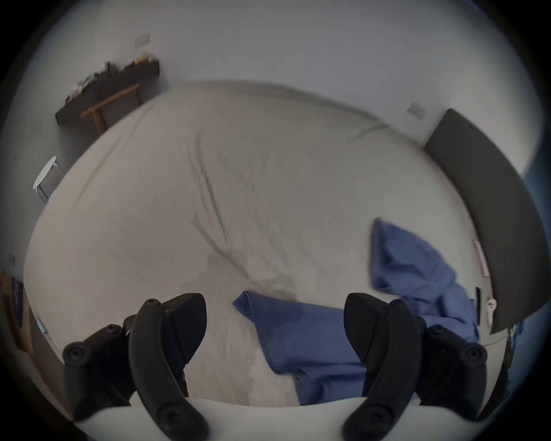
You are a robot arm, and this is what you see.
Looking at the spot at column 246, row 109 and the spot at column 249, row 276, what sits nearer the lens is the spot at column 249, row 276.
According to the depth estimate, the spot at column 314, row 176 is thirty-three centimetres from the camera.
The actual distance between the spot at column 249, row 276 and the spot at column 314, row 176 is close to twenty-four centimetres.
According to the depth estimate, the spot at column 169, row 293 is sixteen centimetres from the camera.
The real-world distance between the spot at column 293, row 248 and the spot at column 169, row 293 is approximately eighteen centimetres.
